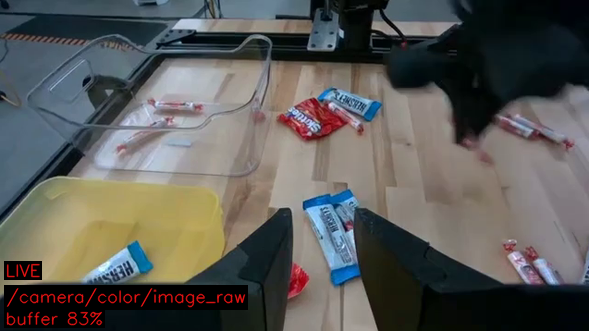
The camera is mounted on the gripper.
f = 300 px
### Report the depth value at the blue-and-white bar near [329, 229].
It's about 29.9 cm away.

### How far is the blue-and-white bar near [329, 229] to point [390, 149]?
Looks like 15.4 cm.

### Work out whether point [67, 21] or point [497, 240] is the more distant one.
Point [67, 21] is deeper.

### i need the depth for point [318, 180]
The camera is 36.1 cm from point [318, 180].

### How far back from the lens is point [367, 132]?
Roughly 41.5 cm.

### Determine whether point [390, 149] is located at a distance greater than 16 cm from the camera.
Yes.

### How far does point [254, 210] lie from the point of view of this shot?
That's 33.8 cm.

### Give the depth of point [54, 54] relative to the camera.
Around 257.6 cm.

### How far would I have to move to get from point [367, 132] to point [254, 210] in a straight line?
I'd say 19.1 cm.

